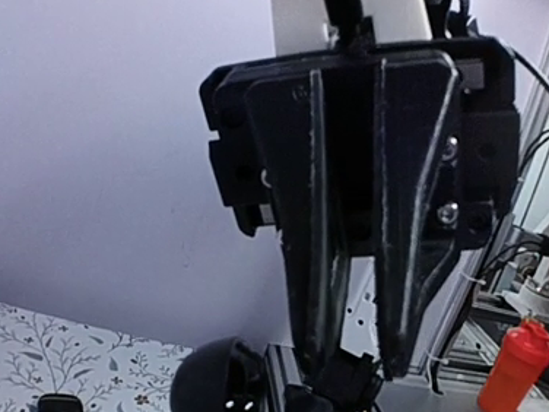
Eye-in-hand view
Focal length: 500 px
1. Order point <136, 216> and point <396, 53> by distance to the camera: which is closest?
point <396, 53>
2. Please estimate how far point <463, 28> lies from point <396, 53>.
about 12.5 centimetres
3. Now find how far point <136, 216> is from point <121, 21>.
about 27.9 centimetres
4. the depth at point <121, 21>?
about 63.0 centimetres
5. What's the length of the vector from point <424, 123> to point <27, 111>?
about 66.9 centimetres
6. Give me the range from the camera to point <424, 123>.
about 11.6 centimetres
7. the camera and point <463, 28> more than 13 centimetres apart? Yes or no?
yes
